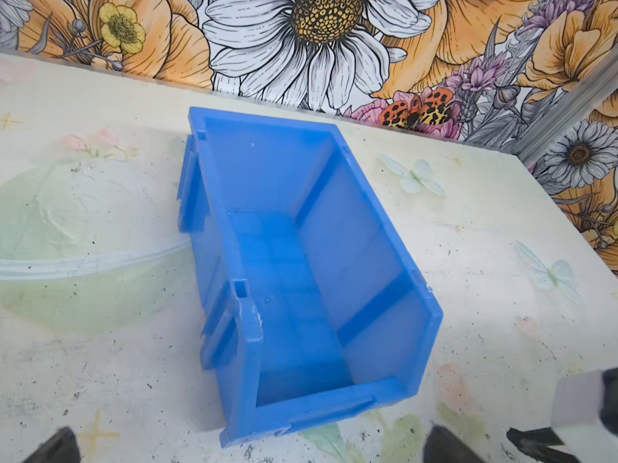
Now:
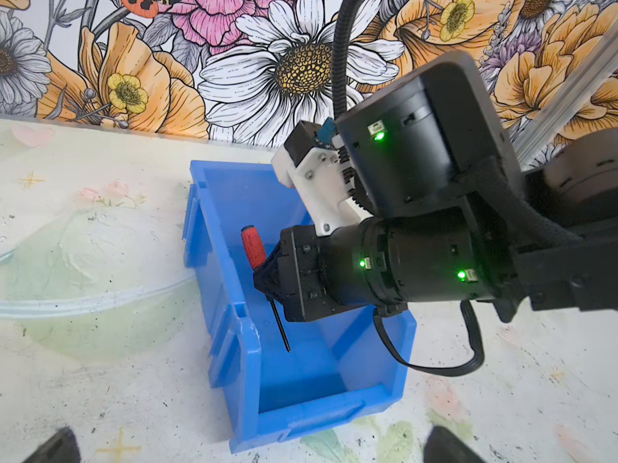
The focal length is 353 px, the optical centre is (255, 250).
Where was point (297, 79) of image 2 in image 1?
[316, 25]
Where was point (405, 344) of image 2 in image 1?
[426, 339]
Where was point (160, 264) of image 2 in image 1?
[150, 227]
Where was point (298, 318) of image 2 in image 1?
moved
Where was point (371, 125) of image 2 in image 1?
moved
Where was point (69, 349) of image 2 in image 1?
[42, 318]
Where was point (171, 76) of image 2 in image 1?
[172, 12]
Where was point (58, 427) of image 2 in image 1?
[24, 407]
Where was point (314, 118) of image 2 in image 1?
[330, 73]
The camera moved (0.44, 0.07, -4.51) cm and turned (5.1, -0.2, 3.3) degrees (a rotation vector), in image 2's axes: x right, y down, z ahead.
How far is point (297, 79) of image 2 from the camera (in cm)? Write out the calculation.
Match in image 1: (316, 25)
Lens distortion: small, but non-square pixels can throw off triangulation
Depth by eye ≈ 58.3 cm
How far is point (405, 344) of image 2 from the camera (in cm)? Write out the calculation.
Match in image 1: (426, 339)
Lens distortion: small
With the camera's turn undone = (426, 339) rotated by (-5.1, 0.2, -3.3) degrees = (438, 363)
Parallax in x = 438 − 405 = 33 px
Pixels from centre = 438 − 255 = 183 px
Depth = (focal length × move right − pixels from centre × move ahead) ÷ parallax = (353 × 0.44 − 183 × (-4.51)) ÷ 33 = (155.32 − (-825.33)) ÷ 33 = 980.65 ÷ 33 = 29.7 cm
